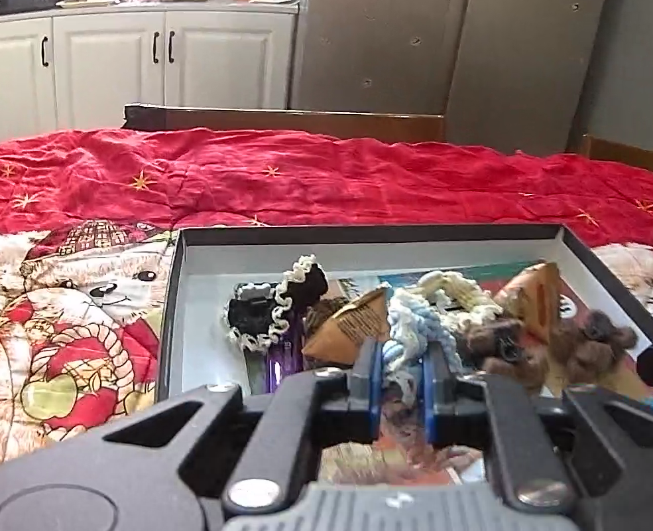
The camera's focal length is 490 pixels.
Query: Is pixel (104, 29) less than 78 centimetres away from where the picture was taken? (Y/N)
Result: N.
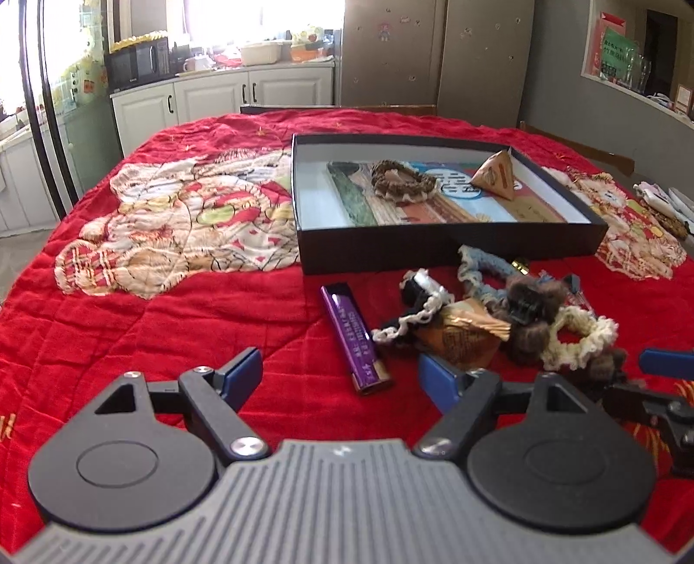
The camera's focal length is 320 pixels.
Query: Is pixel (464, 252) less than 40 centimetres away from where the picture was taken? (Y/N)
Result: Y.
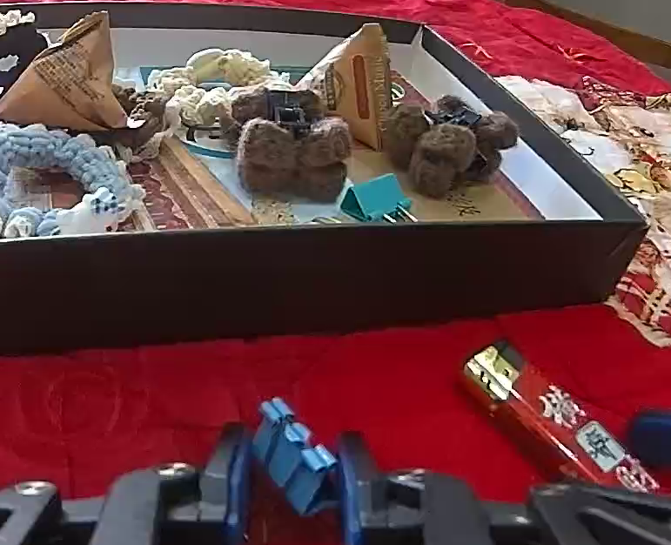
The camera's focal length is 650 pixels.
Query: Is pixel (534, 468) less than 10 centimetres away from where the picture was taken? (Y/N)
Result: N.
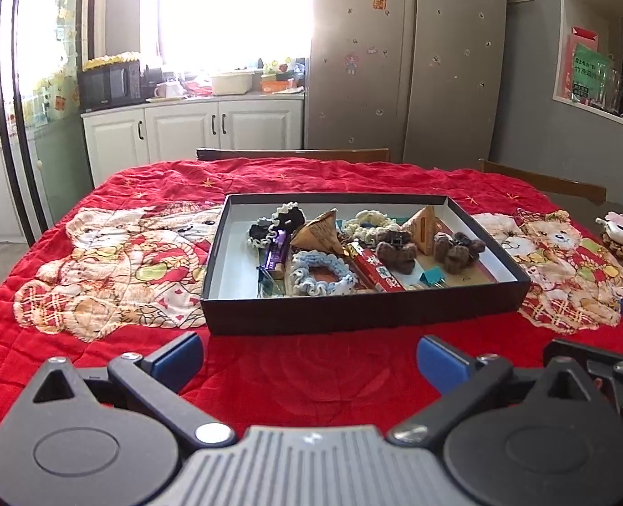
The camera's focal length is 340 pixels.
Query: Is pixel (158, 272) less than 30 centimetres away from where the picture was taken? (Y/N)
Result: N.
